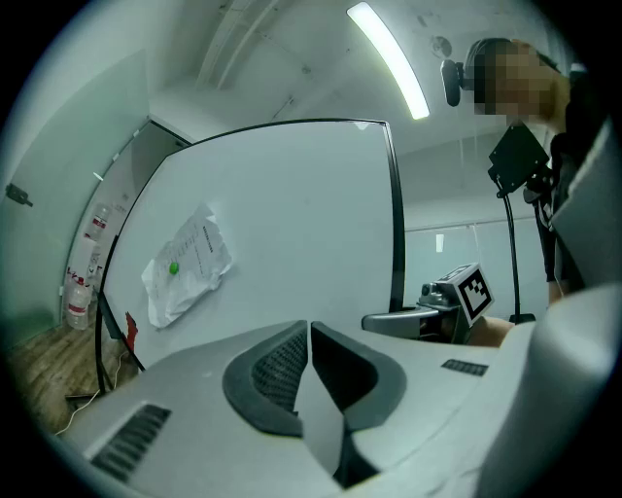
How far is the whiteboard seen at 292,214 from me, looking through this camera in centimeters? Tell me briefly.

27.5 cm from the camera.

If I drew a straight line from the whiteboard seen at 292,214 to the point at 404,157, how long would it be in centimeters? Tell me briefly.

Looks like 288.3 cm.

Find the distance between the point at 333,196 and the camera. [centimeters] Tell me briefly.

Close to 27.4 cm.

What is the depth value of the point at 214,191 in centimeters? Answer in a sentence.

That's 33.2 cm.

depth check: the point at 240,162 vs the point at 432,208, which is farther
Answer in a sentence.

The point at 432,208 is deeper.

Estimate the distance from the camera to the point at 367,153. [centimeters] Tell me briefly.

Roughly 30.0 cm.

What's the camera's distance to the point at 380,229 in centimeters? Answer in a sentence.

The depth is 24.1 cm.

